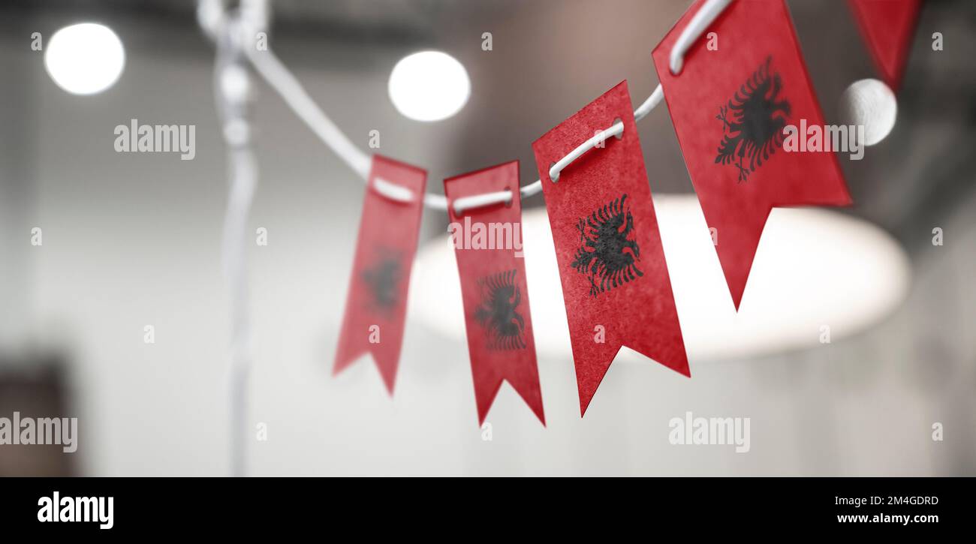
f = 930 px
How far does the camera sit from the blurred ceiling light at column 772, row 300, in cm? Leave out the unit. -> 131.4
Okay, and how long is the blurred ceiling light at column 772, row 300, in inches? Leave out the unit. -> 27.6
